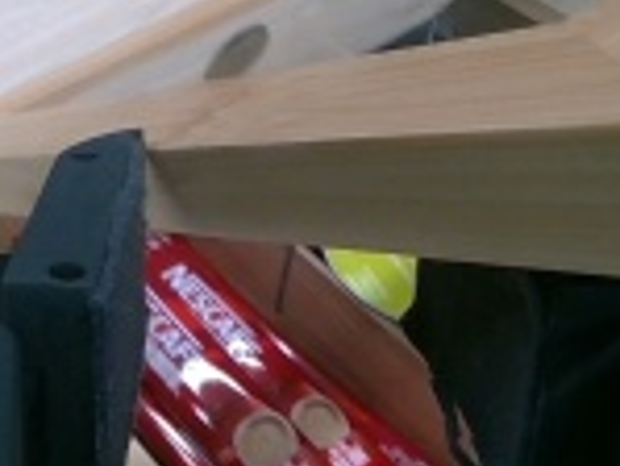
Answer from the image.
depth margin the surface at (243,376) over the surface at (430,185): 153 millimeters
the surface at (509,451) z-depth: 86 millimeters
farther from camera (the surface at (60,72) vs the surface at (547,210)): the surface at (60,72)
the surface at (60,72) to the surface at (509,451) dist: 219 millimeters
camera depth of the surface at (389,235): 90 millimeters
